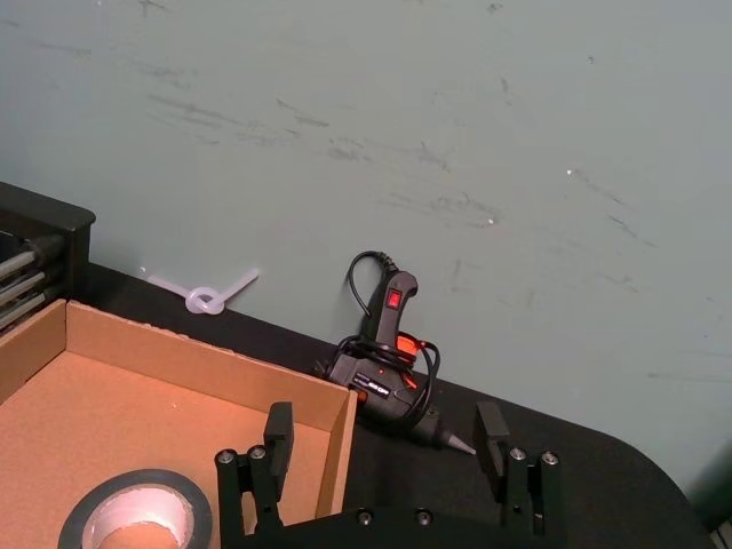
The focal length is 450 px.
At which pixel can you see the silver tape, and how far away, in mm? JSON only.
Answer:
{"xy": [200, 503], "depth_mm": 221}

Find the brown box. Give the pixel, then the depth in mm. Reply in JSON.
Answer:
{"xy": [207, 360], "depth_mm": 293}

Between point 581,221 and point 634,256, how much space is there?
0.05 metres

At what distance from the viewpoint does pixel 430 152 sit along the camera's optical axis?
0.32 m

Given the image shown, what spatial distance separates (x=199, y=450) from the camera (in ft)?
0.87

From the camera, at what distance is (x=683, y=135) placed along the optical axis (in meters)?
0.29

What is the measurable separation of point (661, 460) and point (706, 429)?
4.7 cm

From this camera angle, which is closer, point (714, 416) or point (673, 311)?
point (673, 311)

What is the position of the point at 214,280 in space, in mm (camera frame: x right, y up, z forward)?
(-133, 0, 388)

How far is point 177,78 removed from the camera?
32.1 cm

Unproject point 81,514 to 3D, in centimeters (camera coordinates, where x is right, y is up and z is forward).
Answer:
(-12.7, -10.4, 19.8)

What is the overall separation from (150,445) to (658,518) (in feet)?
1.18

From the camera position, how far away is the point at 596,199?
0.32 m

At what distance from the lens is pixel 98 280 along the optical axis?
380 mm

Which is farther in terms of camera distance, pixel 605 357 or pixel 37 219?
pixel 605 357

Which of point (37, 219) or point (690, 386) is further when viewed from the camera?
point (690, 386)

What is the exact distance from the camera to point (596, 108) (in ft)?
0.96

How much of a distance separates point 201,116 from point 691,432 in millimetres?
484

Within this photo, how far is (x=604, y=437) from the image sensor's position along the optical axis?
1.305 ft
